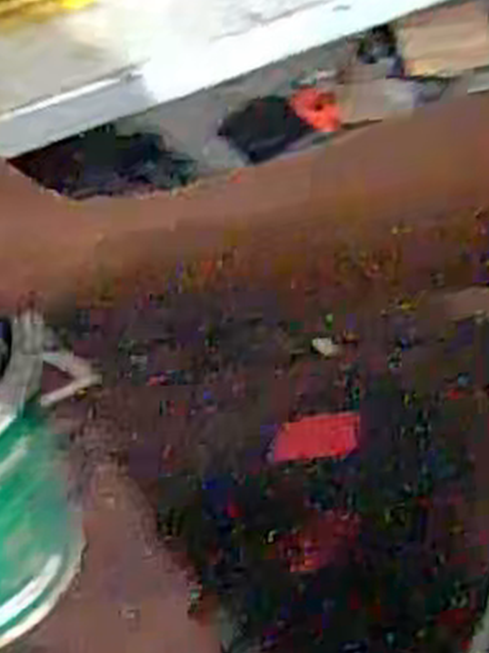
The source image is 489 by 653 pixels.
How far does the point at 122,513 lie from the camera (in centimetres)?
72.4

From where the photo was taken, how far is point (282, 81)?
1087 mm

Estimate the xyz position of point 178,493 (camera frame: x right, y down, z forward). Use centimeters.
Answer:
(-4.1, 10.8, 72.9)

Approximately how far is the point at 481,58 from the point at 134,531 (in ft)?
2.18

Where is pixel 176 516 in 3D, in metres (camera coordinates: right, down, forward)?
(-0.043, 0.123, 0.732)

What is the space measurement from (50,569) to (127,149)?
1.535 feet

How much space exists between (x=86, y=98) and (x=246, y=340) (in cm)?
29.8

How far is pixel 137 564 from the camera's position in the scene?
727 millimetres

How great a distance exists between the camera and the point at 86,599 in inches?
28.23

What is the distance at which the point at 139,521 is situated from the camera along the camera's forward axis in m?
0.73

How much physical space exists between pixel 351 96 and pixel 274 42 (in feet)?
0.57

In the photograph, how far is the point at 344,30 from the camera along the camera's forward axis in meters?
0.99

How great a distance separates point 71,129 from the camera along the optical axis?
93.4cm

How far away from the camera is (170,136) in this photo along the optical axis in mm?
1083

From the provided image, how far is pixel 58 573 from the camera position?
727mm

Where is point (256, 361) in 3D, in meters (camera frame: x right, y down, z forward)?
(0.008, 0.023, 0.723)
